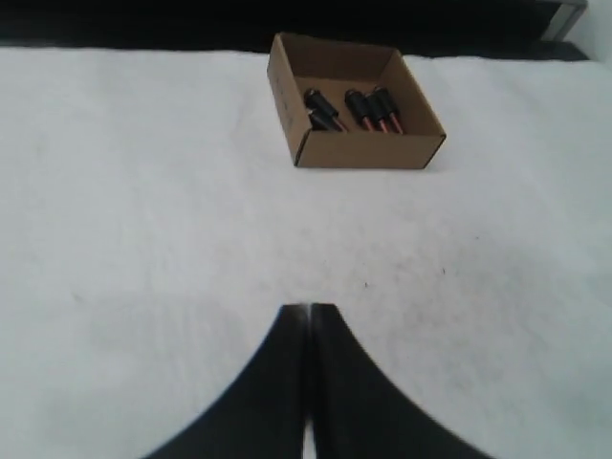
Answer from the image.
How far back from the lens is the surface at column 250, row 395?
Answer:
77 mm
How far back from the lens is the surface at column 307, row 144?
Answer:
468 mm
How far back from the lens is the surface at column 112, row 378?
Answer:
313 mm
How far back from the lens is the surface at column 255, row 53?
Answer:
634 mm
How far back from the lens is the surface at column 402, row 259?
Answer:
454 mm
How far back from the lens is the surface at column 121, row 386?
Answer:
310 mm
Measure how far the surface at column 250, row 395 and the surface at column 307, row 144 are from each other.
Answer:
402 mm
Say how far the surface at column 402, row 259 is from the surface at column 112, row 378.
Answer:
268 mm
